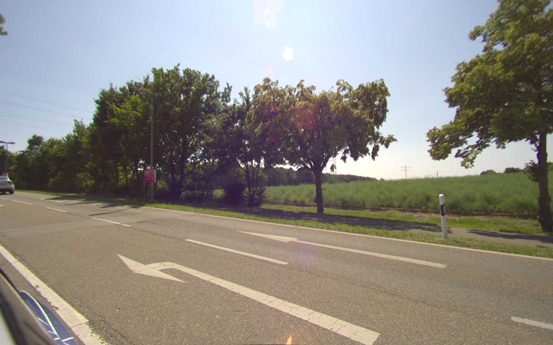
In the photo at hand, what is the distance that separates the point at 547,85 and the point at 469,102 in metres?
2.76

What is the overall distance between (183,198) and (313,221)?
45.7 ft

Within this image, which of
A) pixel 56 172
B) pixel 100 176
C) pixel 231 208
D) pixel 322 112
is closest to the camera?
pixel 322 112

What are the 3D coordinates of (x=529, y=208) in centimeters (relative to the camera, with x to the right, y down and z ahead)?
(1349, 189, 1508)

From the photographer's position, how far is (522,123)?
7.81m

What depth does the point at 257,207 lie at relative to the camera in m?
18.6

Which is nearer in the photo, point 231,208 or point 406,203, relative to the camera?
point 231,208

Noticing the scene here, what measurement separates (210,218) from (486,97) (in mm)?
9876

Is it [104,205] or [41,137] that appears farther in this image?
[41,137]

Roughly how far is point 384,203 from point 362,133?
33.4ft

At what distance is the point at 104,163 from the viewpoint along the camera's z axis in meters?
33.6

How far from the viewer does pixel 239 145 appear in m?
17.8

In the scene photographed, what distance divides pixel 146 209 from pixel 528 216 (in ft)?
63.1

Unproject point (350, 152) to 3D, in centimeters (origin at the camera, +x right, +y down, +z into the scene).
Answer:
(391, -92, 1424)

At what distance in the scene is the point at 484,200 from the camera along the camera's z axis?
54.5 feet

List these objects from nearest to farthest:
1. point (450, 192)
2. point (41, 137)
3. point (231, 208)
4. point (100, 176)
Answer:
point (231, 208)
point (450, 192)
point (100, 176)
point (41, 137)

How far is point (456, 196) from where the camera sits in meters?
17.7

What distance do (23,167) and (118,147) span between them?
123ft

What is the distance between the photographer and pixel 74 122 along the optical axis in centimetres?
3812

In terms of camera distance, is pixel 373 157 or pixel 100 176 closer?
pixel 373 157

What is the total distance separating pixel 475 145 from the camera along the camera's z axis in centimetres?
1092

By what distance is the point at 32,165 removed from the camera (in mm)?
45292

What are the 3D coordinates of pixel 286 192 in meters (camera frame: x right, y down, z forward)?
(1.63, 2.39, 33.11)
